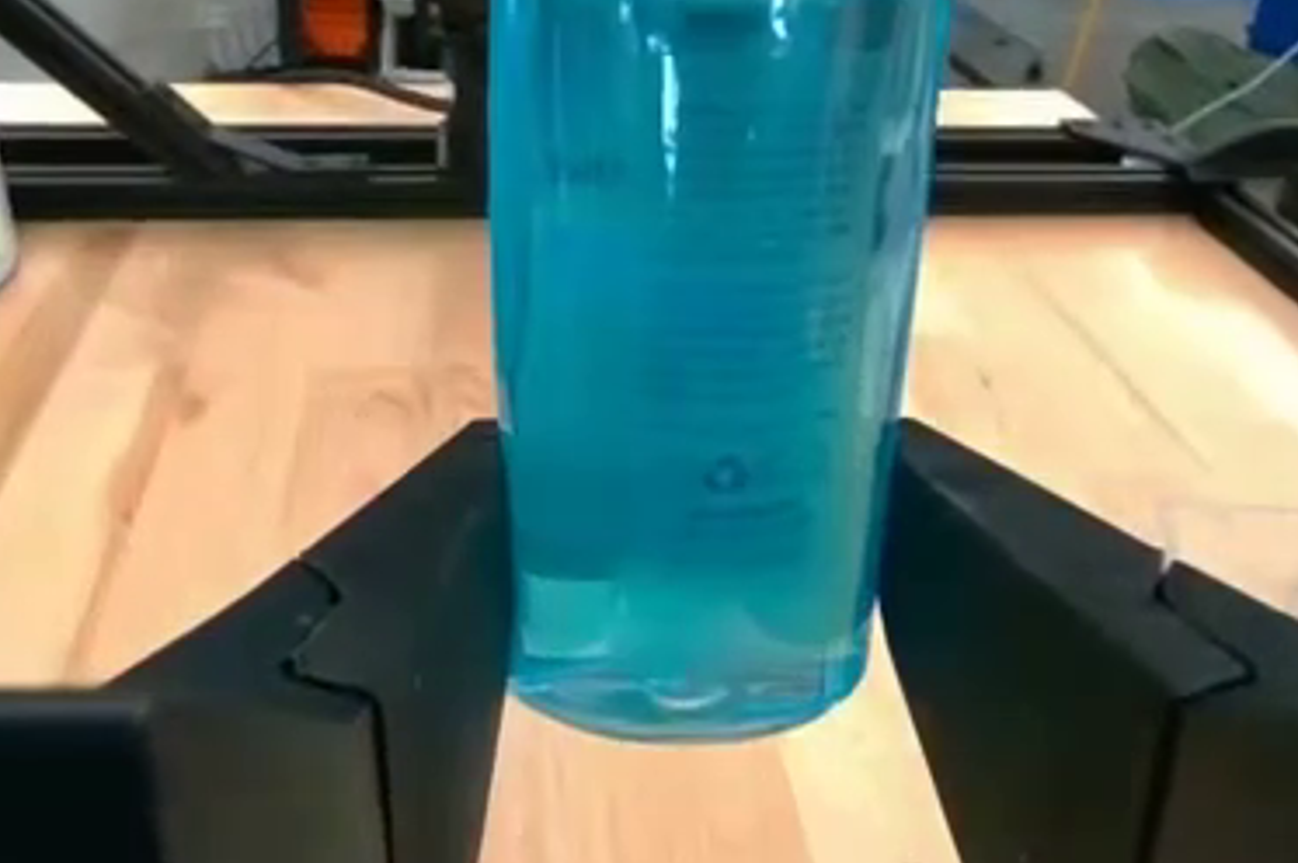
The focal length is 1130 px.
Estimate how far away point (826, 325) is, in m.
0.09
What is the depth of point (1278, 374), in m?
0.47
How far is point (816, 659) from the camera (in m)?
0.10
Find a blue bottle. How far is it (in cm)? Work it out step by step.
Pixel: (701, 266)
Edge pixels: (488, 189), (930, 189)
Apparent span = 930 − 488 = 442 px
Actual span ≈ 3.6 cm
Distance from the camera = focal length × actual span / apparent span = 1130 × 3.6 / 442 = 9.2 cm
